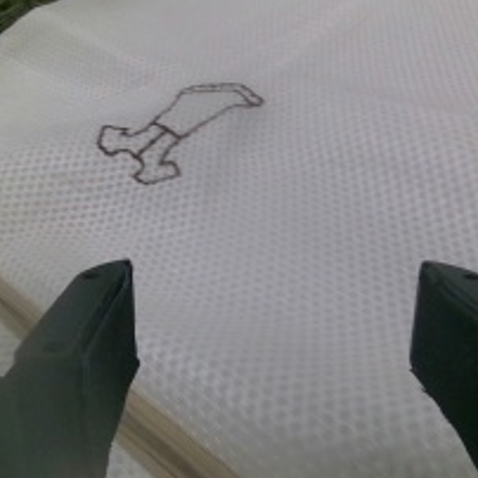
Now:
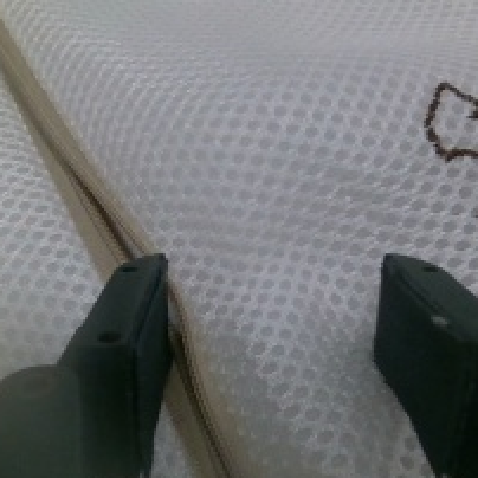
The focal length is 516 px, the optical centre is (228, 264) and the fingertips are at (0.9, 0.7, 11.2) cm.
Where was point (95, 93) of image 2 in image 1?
out of view
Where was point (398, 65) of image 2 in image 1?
[82, 123]
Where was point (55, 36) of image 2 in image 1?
out of view
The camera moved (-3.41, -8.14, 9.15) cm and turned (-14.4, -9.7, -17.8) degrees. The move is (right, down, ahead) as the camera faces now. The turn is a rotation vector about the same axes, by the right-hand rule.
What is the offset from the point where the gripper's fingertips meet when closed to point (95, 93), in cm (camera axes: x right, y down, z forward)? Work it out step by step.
In image 1: out of view, so can't triangulate
Estimated depth ≈ 12.8 cm
Right of the camera = (x - centre x) * depth / focal length = (95 - 228) * 12.8 / 516 = -3.3 cm
Down from the camera = (y - centre y) * depth / focal length = (93 - 264) * 12.8 / 516 = -4.2 cm
Offset = (right, down, depth) - fingertips = (-3.3, -4.2, 12.8) - (0.9, 0.7, 11.2) = (-4.2, -4.9, 1.6) cm
Is that point where the fingertips would close? no
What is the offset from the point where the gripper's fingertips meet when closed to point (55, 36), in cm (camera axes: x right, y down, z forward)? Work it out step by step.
In image 1: out of view, so can't triangulate
Estimated depth ≈ 14.8 cm
Right of the camera = (x - centre x) * depth / focal length = (55 - 228) * 14.8 / 516 = -5.0 cm
Down from the camera = (y - centre y) * depth / focal length = (36 - 264) * 14.8 / 516 = -6.5 cm
Offset = (right, down, depth) - fingertips = (-5.0, -6.5, 14.8) - (0.9, 0.7, 11.2) = (-5.9, -7.2, 3.6) cm
Is that point where the fingertips would close? no
